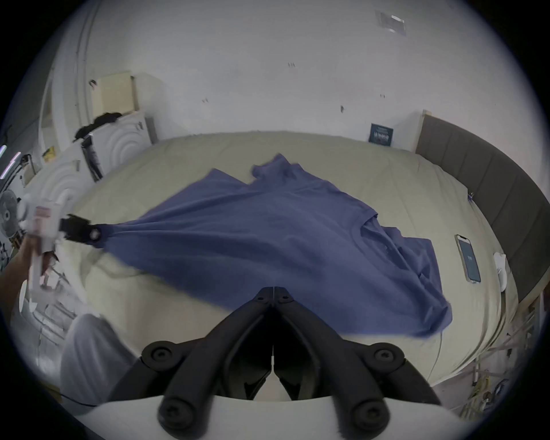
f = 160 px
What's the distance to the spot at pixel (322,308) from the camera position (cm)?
18.2 cm
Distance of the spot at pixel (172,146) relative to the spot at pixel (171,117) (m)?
0.588 m
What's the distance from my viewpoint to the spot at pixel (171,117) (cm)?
105.6 cm
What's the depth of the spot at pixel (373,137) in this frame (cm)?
91.7 cm
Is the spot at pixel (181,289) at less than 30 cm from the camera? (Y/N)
Y
